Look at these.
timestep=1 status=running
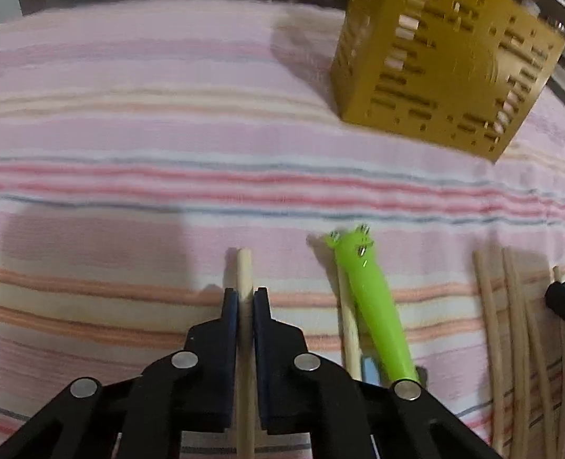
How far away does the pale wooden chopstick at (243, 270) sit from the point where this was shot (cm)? 13.6
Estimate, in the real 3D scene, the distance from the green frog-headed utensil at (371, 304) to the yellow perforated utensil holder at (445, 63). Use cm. 15.7
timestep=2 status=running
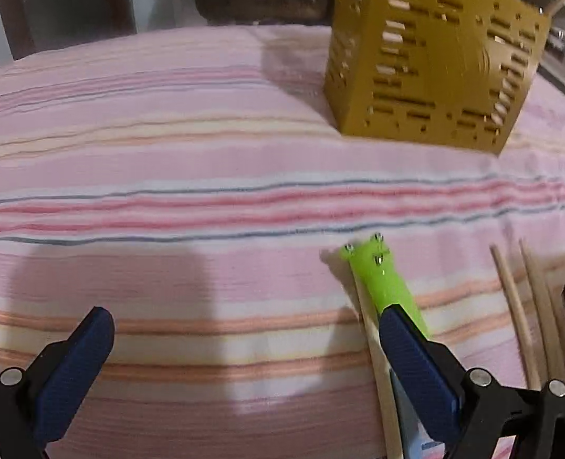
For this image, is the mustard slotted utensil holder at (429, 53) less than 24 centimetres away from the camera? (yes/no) yes
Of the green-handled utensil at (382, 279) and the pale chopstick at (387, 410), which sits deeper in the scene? green-handled utensil
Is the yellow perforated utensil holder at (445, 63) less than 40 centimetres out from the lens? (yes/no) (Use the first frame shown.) yes
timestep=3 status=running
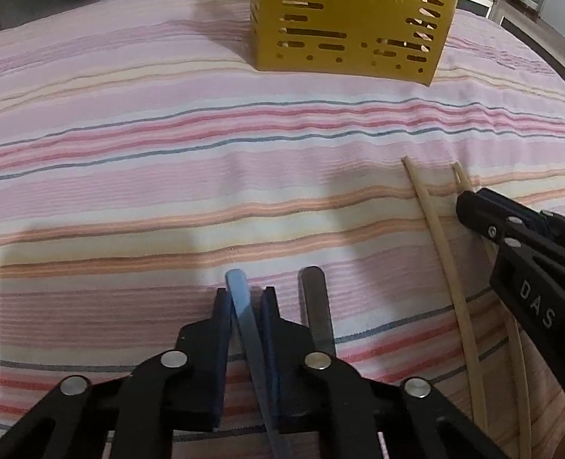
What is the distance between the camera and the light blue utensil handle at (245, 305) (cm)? 12.1
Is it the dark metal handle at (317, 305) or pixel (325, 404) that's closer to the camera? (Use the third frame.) pixel (325, 404)
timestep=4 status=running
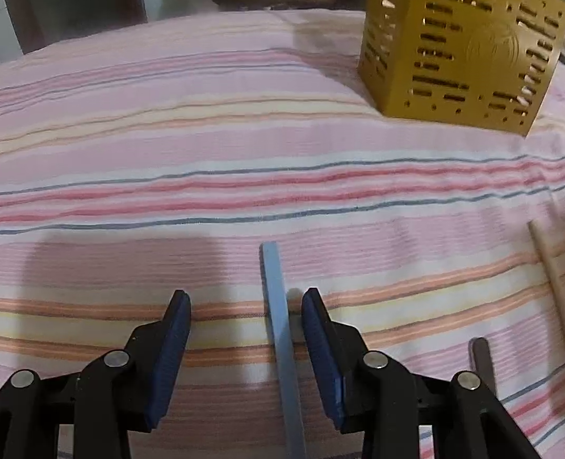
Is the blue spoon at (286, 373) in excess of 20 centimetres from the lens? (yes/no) no
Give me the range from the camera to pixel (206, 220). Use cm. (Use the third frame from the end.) 15.0
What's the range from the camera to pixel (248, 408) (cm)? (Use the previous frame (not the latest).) 10.3
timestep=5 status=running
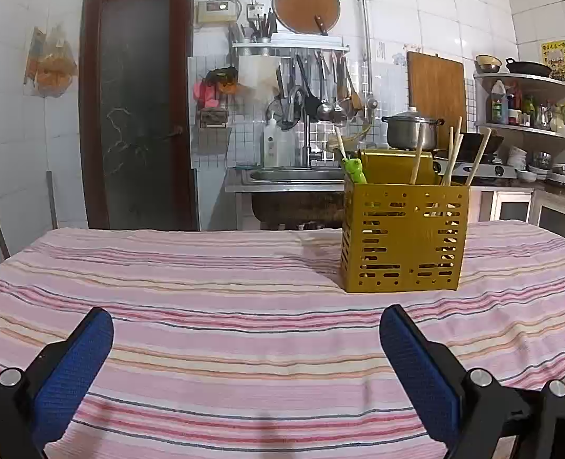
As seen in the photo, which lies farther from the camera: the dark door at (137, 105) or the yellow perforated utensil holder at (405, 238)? dark door
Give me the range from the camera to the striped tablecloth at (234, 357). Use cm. 25.8
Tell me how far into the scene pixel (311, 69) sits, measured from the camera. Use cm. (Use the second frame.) 26.1
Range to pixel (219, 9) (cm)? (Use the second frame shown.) 81.7
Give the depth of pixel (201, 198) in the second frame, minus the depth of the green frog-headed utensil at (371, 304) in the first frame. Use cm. 2.5
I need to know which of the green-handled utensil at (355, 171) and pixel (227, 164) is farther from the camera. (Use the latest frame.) pixel (227, 164)
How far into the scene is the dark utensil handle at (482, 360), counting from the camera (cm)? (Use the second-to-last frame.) 11.6
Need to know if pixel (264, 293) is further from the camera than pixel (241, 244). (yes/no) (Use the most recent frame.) no
